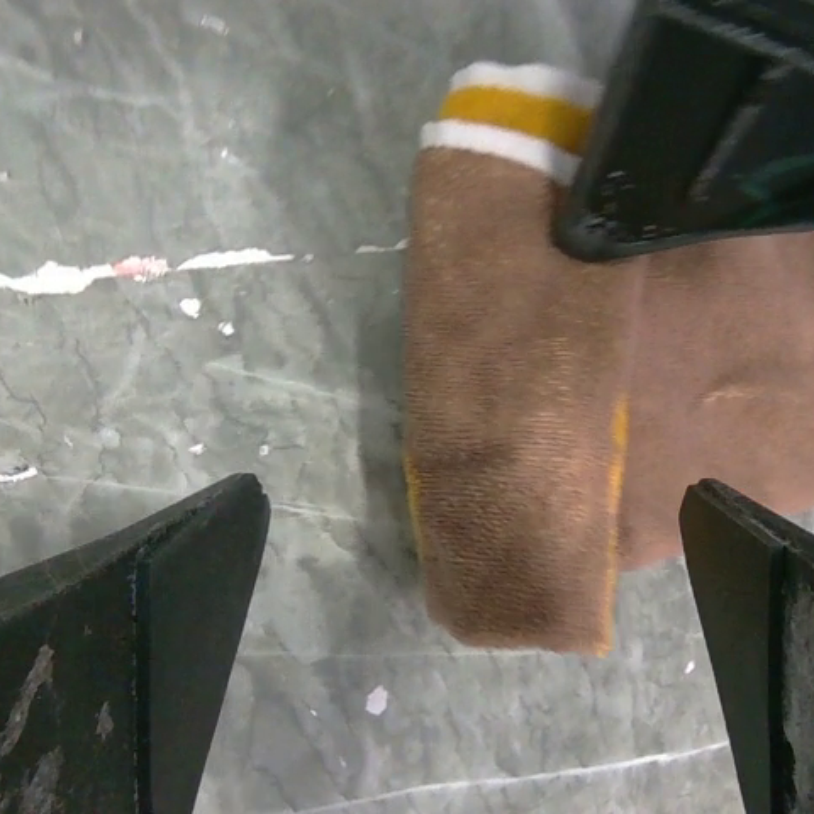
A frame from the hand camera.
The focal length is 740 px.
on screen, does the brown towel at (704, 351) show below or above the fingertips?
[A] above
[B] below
[A]

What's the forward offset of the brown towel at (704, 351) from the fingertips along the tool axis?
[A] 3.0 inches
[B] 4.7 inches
[A]

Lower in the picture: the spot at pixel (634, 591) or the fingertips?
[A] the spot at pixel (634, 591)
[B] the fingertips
[A]

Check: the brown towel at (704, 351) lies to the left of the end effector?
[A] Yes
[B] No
[B]

